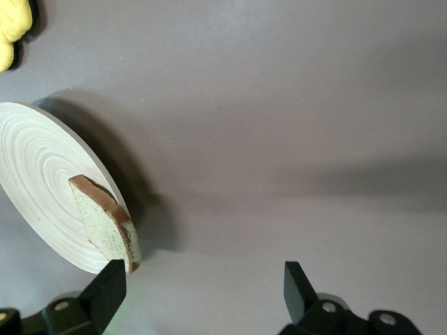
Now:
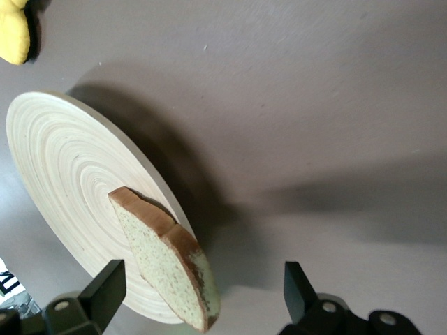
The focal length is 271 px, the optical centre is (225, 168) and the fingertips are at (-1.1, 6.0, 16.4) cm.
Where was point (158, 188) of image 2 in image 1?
[105, 179]
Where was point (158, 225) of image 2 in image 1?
[104, 203]
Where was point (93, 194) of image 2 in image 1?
[54, 177]
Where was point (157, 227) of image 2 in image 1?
[103, 205]
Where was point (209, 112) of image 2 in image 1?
[143, 136]
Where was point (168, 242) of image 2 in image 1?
[110, 214]
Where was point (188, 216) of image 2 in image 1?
[125, 199]
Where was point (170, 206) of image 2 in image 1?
[113, 191]
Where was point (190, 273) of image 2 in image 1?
[122, 234]
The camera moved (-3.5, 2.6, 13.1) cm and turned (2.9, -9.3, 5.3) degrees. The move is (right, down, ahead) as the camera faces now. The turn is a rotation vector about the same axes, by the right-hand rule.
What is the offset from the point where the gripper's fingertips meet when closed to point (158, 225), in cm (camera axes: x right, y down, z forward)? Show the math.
Same point in image 1: (104, 203)
Lens distortion: small
Corrected for the turn = (104, 203) rotated by (-2.9, 9.3, -5.3) degrees = (157, 223)
Shift in y = 223 - 225 = -2 px, too small to triangulate
Depth by eye: about 21.2 cm
Right of the camera = (x - centre x) * depth / focal length = (158 - 225) * 21.2 / 271 = -5.2 cm
Down from the camera = (y - centre y) * depth / focal length = (225 - 168) * 21.2 / 271 = 4.5 cm
From the fingertips = (right, down, depth) - fingertips = (-5.2, 4.5, 21.2) - (-1.1, 6.0, 16.4) = (-4.1, -1.5, 4.8) cm
Between the fingers? no
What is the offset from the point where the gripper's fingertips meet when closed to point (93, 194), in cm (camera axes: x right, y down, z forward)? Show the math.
Same point in image 1: (54, 177)
Lens distortion: small, but the point shifts too little to triangulate reliably
Depth by eye: about 33.3 cm
Right of the camera = (x - centre x) * depth / focal length = (93 - 225) * 33.3 / 271 = -16.2 cm
Down from the camera = (y - centre y) * depth / focal length = (194 - 168) * 33.3 / 271 = 3.2 cm
From the fingertips = (right, down, depth) - fingertips = (-16.2, 3.2, 33.3) - (-1.1, 6.0, 16.4) = (-15.1, -2.8, 16.9) cm
Between the fingers? no
